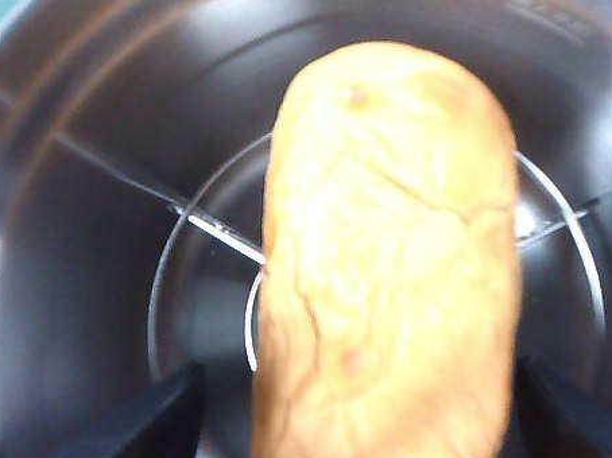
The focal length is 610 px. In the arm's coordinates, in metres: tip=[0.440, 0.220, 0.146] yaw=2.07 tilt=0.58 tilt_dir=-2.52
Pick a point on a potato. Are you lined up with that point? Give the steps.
Potato: at (383, 284)
Going straight down, the gripper lands at: (365, 380)
Error right in the image ≈ 0.004 m
Error up in the image ≈ 0.016 m
Image right, in the arm's axes = (cos(yaw), sin(yaw)) = (cos(2.07), sin(2.07)) = (-0.479, 0.878)
Image up, in the arm's axes = (-sin(yaw), cos(yaw)) = (-0.878, -0.479)
Move = error right · image right + error up · image up = 0.004 · (-0.479, 0.878) + 0.016 · (-0.878, -0.479) = (-0.016, -0.004) m
New position = tip + move = (0.440, 0.220) + (-0.016, -0.004) = (0.424, 0.216) m
Length of the move = √((-0.016)² + (-0.004)²) = 0.016 m
Lined up (within 0.02 m)? 0.016 < 0.02, so yes
